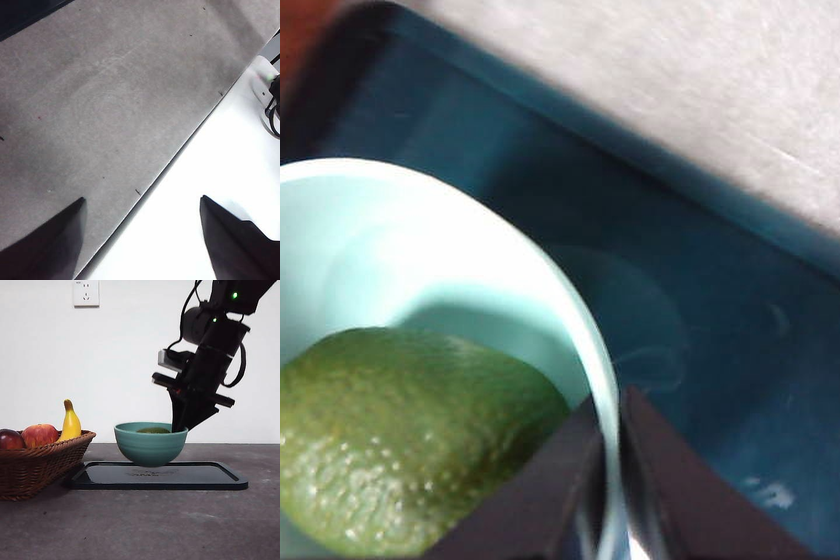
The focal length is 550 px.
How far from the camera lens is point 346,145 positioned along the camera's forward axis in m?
0.222

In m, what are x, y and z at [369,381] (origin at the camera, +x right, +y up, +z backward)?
(-0.041, -0.022, -0.127)

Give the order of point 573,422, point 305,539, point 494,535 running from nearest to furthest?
point 494,535, point 573,422, point 305,539

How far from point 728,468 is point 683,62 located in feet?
0.448

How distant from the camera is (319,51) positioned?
0.733ft

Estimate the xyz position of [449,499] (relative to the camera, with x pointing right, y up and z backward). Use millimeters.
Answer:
(-23, -46, -119)

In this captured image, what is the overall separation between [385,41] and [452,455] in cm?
16.9

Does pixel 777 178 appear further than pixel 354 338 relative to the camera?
Yes

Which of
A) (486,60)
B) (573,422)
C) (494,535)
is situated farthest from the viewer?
(486,60)

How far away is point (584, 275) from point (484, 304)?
4.6 centimetres

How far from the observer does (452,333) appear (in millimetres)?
162

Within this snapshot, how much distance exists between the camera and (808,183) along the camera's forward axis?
173mm

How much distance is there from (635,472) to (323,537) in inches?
2.87

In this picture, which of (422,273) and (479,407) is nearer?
(479,407)

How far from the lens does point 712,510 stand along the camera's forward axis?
0.242 ft

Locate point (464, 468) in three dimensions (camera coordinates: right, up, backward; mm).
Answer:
(-20, -40, -120)

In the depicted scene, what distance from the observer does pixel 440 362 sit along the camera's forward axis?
13.1cm

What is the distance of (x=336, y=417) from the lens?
0.411 ft

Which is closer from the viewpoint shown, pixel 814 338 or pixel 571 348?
pixel 571 348

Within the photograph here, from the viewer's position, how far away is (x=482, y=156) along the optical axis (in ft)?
0.675

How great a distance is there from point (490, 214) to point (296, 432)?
67 millimetres

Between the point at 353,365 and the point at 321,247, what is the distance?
37mm

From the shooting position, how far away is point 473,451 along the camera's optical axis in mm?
121
